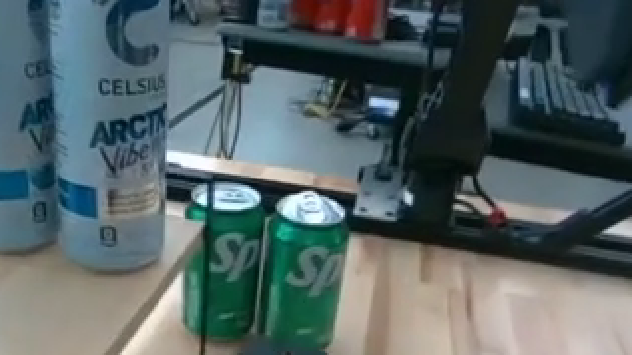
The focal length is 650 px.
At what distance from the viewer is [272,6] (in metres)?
1.17

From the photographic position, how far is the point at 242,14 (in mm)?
1209

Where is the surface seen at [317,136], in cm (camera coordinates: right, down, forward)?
(-0.5, -22.7, 382.8)

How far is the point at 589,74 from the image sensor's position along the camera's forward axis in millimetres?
172

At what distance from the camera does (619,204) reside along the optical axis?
28.68 inches

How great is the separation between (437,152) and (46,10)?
1.596ft

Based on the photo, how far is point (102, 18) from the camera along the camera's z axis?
28.1 cm

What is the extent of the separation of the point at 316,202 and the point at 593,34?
0.34 m

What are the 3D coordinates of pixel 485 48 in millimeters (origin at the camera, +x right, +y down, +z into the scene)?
(152, -116, 642)

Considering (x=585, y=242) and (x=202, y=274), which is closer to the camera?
(x=202, y=274)

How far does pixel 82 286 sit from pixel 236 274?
0.646 feet

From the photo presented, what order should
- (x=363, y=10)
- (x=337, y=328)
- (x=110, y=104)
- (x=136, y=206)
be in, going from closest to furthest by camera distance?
(x=110, y=104)
(x=136, y=206)
(x=337, y=328)
(x=363, y=10)

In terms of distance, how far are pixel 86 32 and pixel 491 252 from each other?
58.1 cm

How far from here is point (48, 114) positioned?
0.32 m

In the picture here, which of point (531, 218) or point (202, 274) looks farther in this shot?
point (531, 218)

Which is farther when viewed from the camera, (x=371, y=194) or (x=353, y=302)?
(x=371, y=194)

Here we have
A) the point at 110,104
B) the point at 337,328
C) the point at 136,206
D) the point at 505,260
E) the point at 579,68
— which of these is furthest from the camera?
the point at 505,260

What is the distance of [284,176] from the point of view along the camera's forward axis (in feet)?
2.95

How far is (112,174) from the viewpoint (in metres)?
0.31

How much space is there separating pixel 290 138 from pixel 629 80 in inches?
140.39

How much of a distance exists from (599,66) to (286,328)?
381 millimetres

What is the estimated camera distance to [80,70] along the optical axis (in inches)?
11.37

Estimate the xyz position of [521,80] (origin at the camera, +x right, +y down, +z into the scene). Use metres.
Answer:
(0.345, -0.161, 1.197)
